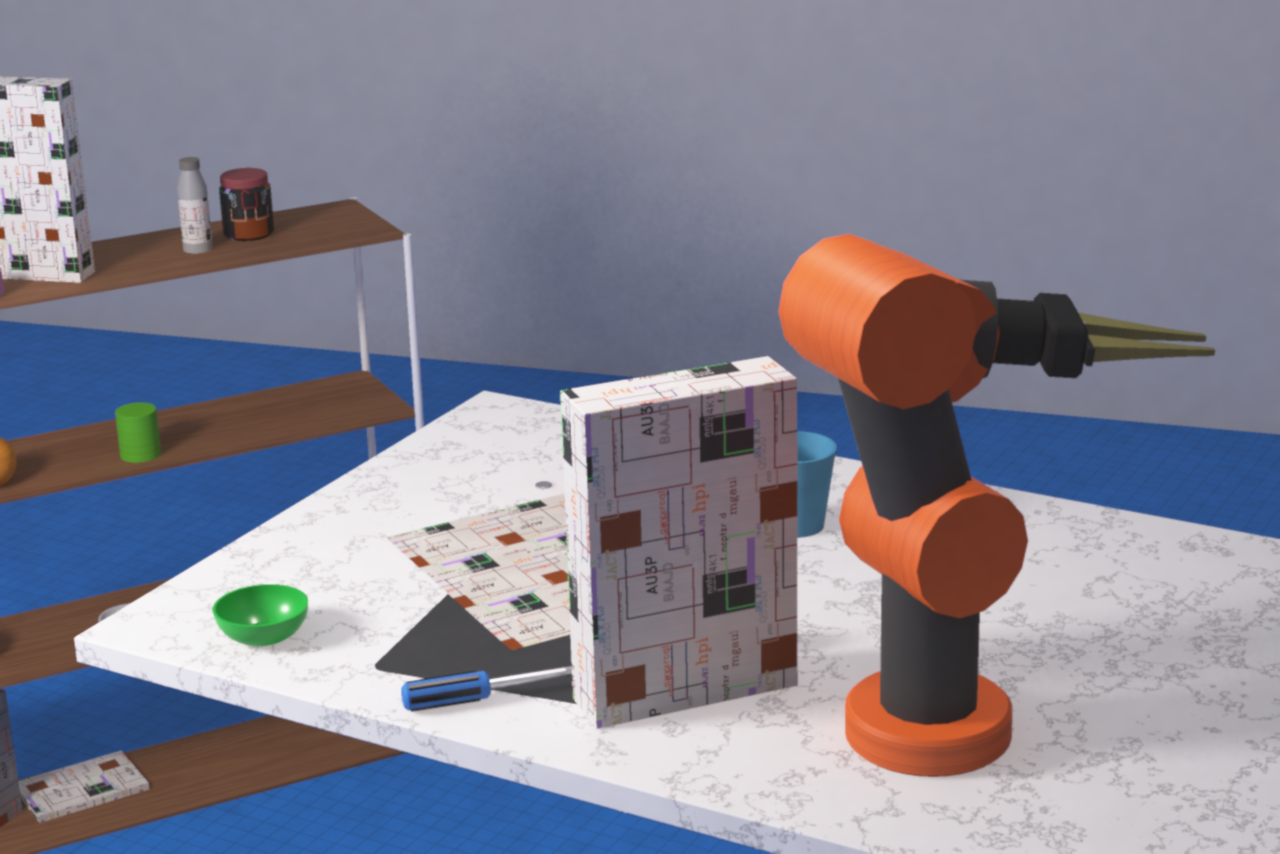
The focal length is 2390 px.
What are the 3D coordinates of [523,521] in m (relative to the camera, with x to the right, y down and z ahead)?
(-0.122, 0.099, 2.503)

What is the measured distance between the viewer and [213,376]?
558.4 cm

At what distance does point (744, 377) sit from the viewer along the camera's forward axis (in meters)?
2.047

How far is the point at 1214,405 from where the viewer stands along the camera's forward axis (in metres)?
5.110

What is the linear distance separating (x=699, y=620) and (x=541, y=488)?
527 mm

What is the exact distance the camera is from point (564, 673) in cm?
215.8

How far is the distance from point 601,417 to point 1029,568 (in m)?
0.586

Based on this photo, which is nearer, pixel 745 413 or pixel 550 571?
pixel 745 413

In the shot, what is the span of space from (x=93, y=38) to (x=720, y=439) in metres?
3.935

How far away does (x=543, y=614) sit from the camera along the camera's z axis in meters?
2.301

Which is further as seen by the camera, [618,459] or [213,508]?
[213,508]

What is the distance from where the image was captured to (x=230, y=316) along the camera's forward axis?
18.971 ft

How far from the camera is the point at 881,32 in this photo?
5031 millimetres

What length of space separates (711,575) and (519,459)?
0.622 m

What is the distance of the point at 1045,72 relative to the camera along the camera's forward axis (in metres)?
4.956

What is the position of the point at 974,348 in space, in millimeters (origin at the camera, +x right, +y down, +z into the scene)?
(282, -66, 2021)

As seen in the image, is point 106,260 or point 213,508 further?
point 213,508

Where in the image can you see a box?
(681, 538)
